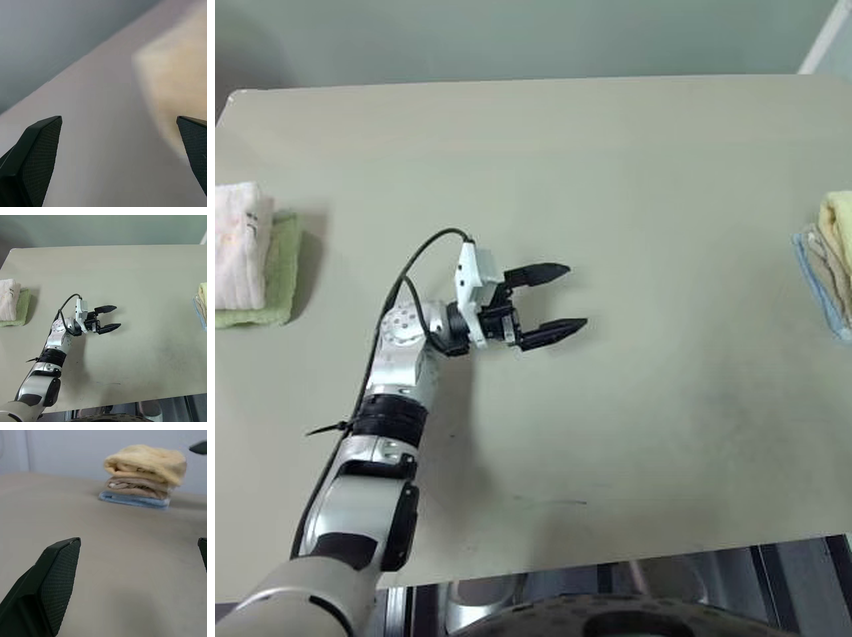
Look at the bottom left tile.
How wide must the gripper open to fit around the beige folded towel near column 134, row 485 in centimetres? 3.6
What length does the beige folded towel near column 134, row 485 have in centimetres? 14.3
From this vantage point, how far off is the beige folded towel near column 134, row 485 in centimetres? 39.3
